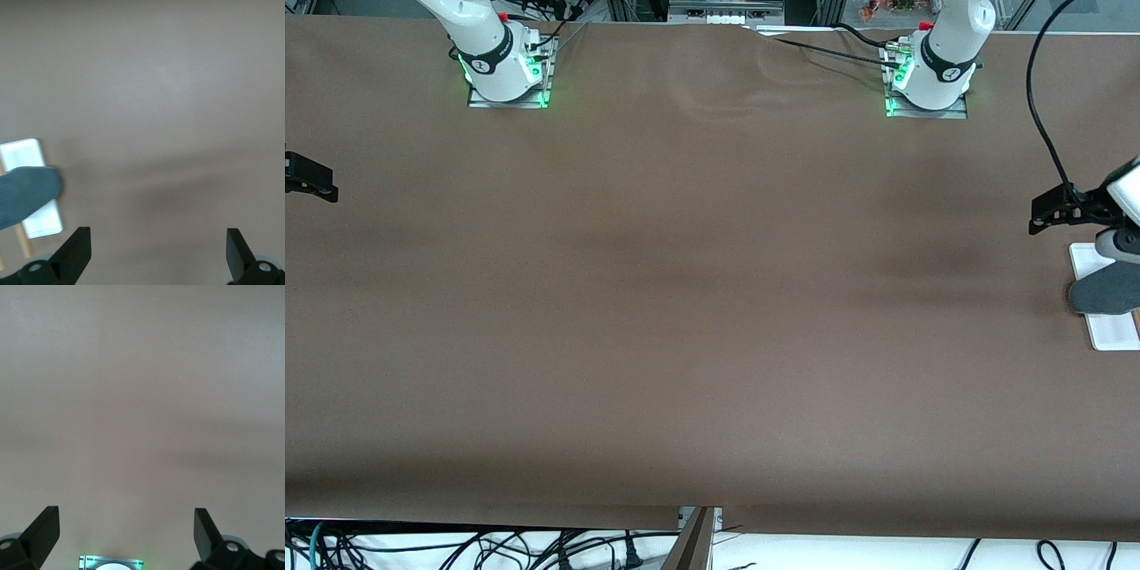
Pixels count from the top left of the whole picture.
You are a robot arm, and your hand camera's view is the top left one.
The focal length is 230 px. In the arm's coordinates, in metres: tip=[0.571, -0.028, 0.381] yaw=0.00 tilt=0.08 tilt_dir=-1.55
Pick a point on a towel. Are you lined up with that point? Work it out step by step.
Towel: at (17, 193)
Where the gripper would land: (170, 145)
Gap right in the picture ≈ -0.285 m
Gap up in the picture ≈ -0.064 m
Picture right, in the arm's axes = (cos(yaw), sin(yaw)) = (cos(0.00), sin(0.00)) = (1.000, 0.000)
Picture up, in the arm's axes = (-sin(yaw), cos(yaw)) = (0.000, 1.000)
Move = gap right × picture right + gap up × picture up = -0.285 × (1.000, 0.000) + (-0.064) × (0.000, 1.000) = (-0.285, -0.064) m
Goal = tip + move = (0.571, -0.028) + (-0.285, -0.064) = (0.286, -0.092) m
Length of the move = √((-0.285)² + (-0.064)²) = 0.292 m
Lined up (within 0.02 m)? 0.292 ≥ 0.02, so no
